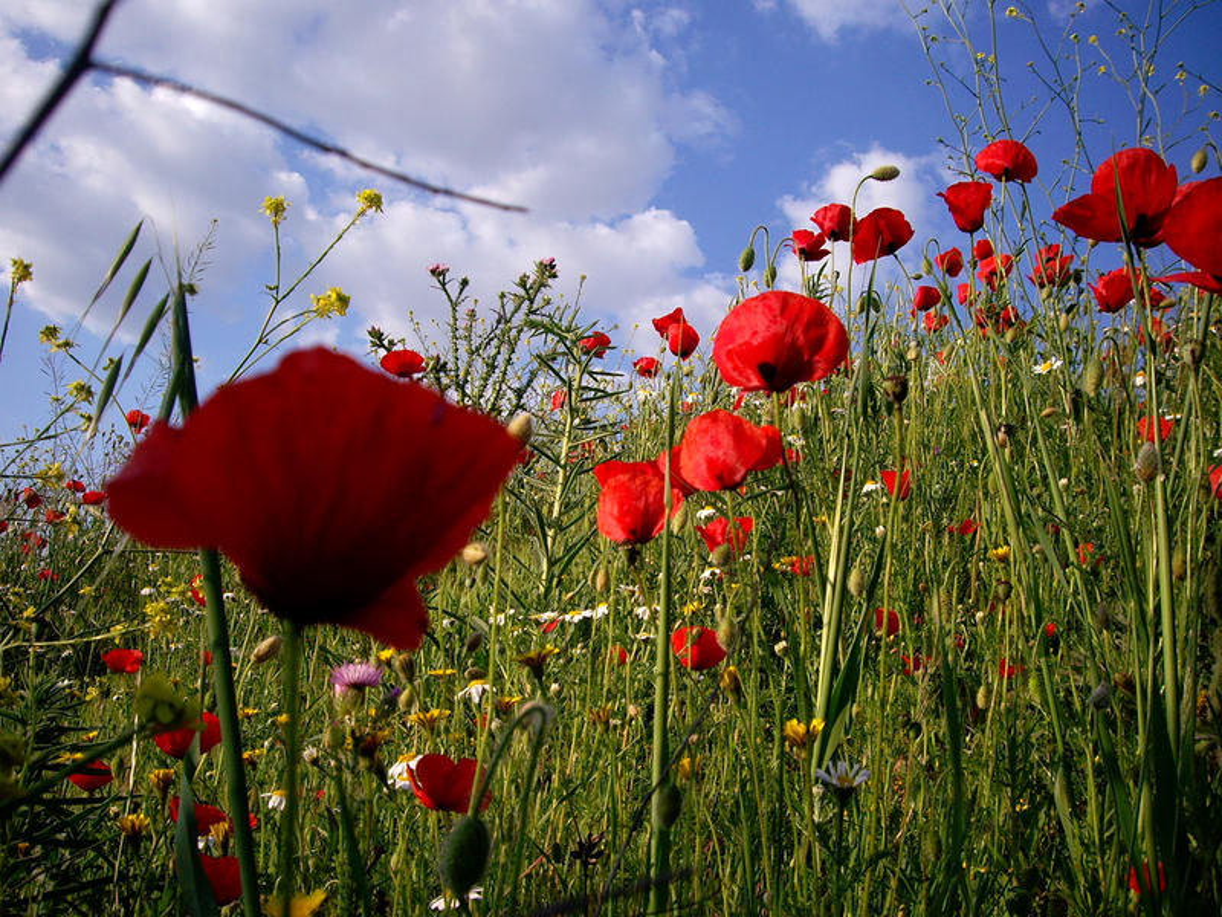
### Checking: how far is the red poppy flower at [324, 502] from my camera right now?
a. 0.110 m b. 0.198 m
b. 0.198 m

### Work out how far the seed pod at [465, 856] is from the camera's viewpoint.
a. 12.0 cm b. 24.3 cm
b. 24.3 cm

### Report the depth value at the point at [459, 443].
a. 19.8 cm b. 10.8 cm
a. 19.8 cm

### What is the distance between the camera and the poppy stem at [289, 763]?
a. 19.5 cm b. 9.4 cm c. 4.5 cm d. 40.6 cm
a. 19.5 cm

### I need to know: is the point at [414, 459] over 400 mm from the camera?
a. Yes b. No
b. No

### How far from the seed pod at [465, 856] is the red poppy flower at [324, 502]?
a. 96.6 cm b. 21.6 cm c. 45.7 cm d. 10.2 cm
d. 10.2 cm

